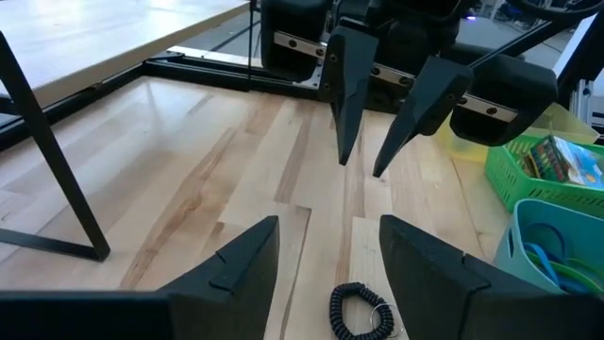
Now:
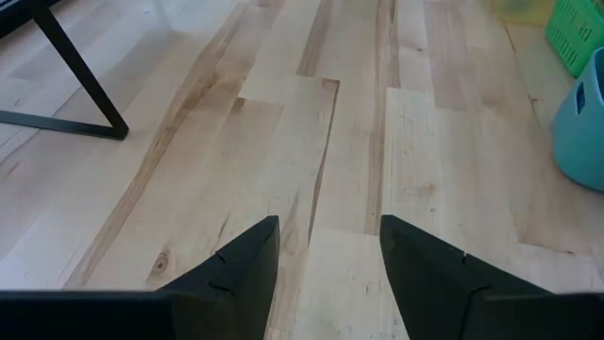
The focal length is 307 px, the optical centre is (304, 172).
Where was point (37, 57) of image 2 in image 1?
[31, 172]
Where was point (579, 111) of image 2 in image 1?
[512, 255]
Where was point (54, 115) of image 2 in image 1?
[37, 233]
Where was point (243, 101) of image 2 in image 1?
[222, 226]
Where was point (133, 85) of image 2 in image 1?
[121, 204]
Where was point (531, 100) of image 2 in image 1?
[477, 233]
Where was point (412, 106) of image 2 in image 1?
[375, 236]
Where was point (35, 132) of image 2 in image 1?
[15, 250]
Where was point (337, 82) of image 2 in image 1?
[309, 210]
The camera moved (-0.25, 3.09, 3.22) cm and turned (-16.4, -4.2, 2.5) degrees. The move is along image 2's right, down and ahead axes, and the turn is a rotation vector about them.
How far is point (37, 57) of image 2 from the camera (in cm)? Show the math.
Match in image 1: (31, 172)
Lens distortion: small
With the camera's turn undone = (31, 172) rotated by (16.4, 4.2, -2.5) degrees = (59, 96)
Disparity in y = 96 − 57 = 39 px
Pixels from centre = 96 − 172 = -76 px
Depth = (focal length × move down − pixels from centre × move ahead) ÷ disparity = (307 × 3.09 − (-76) × 3.22) ÷ 39 = (948.63 − (-244.72)) ÷ 39 = 1193.35 ÷ 39 = 30.6 cm
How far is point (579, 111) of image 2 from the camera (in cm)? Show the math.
Match in image 1: (512, 255)
Lens distortion: small
With the camera's turn undone = (512, 255) rotated by (16.4, 4.2, -2.5) degrees = (541, 157)
Disparity in y = 157 − 111 = 46 px
Pixels from centre = 157 − 172 = -15 px
Depth = (focal length × move down − pixels from centre × move ahead) ÷ disparity = (307 × 3.09 − (-15) × 3.22) ÷ 46 = (948.63 − (-48.3)) ÷ 46 = 996.93 ÷ 46 = 21.7 cm
